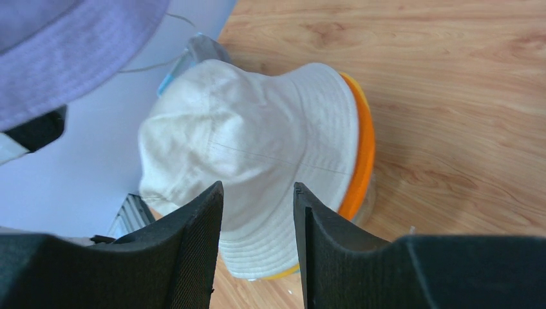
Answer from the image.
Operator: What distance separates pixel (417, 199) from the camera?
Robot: Approximately 33.2 cm.
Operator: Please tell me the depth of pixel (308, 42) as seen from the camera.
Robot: Roughly 56.0 cm from the viewpoint.
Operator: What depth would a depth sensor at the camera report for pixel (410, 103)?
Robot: Roughly 37.7 cm from the viewpoint.
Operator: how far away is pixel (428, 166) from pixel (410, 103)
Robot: Close to 9.3 cm.
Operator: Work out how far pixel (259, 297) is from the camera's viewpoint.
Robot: It's roughly 43.0 cm from the lens.
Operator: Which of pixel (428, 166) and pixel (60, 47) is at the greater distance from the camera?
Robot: The farther one is pixel (428, 166).
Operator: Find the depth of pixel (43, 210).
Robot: 75.2 cm, roughly.
